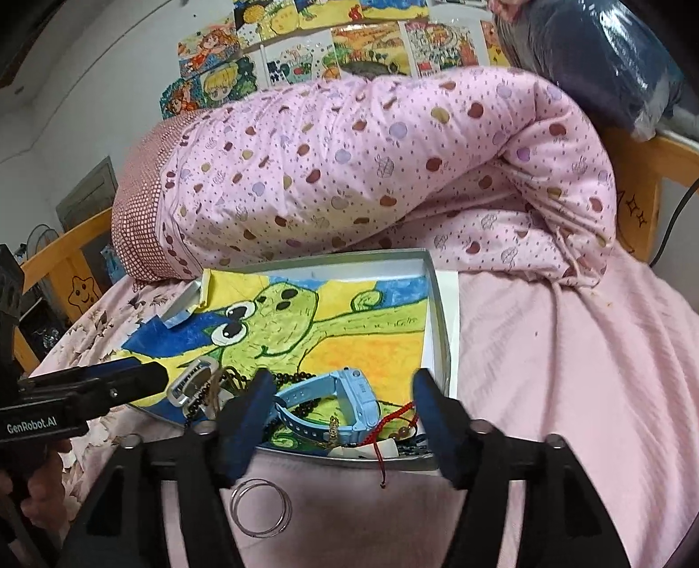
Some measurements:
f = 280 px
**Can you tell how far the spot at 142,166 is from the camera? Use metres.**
0.425 metres.

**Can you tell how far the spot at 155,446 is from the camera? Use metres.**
0.059 metres.

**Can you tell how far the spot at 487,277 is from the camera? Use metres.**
0.302 metres.

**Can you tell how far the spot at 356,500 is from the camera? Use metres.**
0.135 metres.

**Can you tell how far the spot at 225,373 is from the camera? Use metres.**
0.224 metres.

